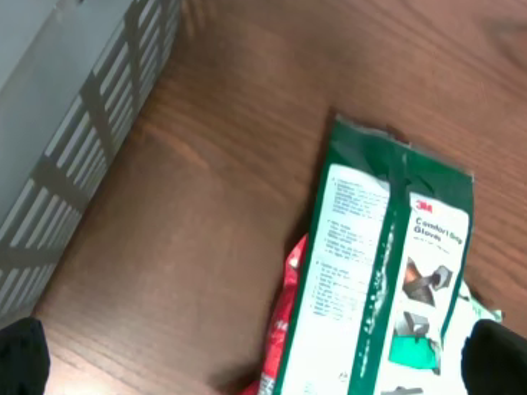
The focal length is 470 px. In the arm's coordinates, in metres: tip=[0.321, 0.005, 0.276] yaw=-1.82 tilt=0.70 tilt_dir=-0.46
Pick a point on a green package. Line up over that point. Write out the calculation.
Green package: at (358, 388)
Going straight down, the gripper lands at: (185, 301)
Gap right in the image ≈ 0.122 m
Gap up in the image ≈ -0.058 m
Image right, in the arm's axes = (cos(yaw), sin(yaw)) = (cos(-1.82), sin(-1.82)) = (-0.247, -0.969)
Image up, in the arm's axes = (-sin(yaw), cos(yaw)) = (0.969, -0.247)
Move = gap right · image right + gap up · image up = 0.122 · (-0.247, -0.969) + (-0.058) · (0.969, -0.247) = (-0.086, -0.104) m
Goal = tip + move = (0.321, 0.005) + (-0.086, -0.104) = (0.235, -0.099) m
Distance to move = √((-0.086)² + (-0.104)²) = 0.135 m
Lined up to begin with (within 0.02 m)? 0.135 ≥ 0.02, so no
